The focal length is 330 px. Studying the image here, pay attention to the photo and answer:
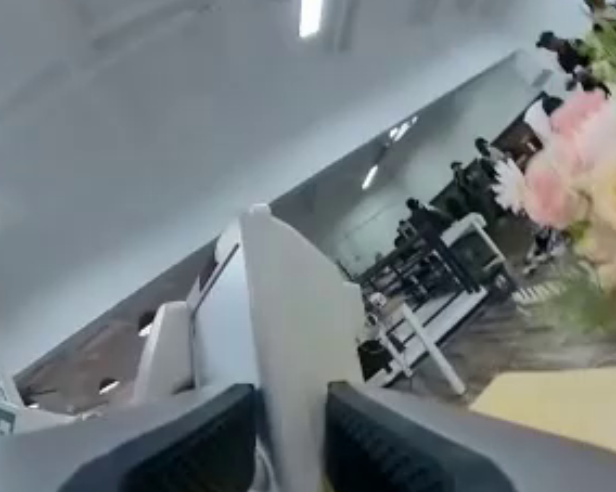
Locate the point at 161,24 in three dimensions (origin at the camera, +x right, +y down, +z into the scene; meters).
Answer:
(-1.390, -2.118, 2.584)

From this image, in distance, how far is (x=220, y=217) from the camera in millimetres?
3461

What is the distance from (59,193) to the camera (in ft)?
11.21

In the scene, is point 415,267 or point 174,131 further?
point 415,267

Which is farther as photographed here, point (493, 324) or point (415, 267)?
point (415, 267)

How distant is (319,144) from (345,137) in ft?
1.15

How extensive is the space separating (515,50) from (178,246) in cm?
631.4

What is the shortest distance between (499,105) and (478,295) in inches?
183.42

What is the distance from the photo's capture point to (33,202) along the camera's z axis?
3.23 m

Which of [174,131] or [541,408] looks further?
[174,131]

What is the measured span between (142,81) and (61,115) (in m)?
0.92

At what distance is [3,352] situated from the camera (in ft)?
9.40

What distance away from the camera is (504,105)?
5.80 meters

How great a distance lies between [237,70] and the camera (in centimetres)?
374.0

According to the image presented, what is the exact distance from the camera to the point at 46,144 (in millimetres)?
2829

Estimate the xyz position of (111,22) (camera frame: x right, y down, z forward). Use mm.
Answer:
(-1731, -1977, 2262)

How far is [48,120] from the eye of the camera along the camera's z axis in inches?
103.30

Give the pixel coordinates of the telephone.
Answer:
(287, 367)
